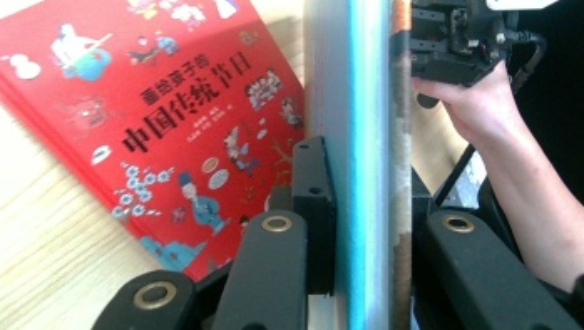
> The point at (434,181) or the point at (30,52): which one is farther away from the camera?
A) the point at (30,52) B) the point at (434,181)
B
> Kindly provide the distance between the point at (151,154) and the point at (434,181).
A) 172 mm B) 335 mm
B
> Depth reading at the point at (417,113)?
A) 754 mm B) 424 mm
B
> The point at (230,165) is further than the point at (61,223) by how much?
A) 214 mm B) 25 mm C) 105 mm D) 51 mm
D
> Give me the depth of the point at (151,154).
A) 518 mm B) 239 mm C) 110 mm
B
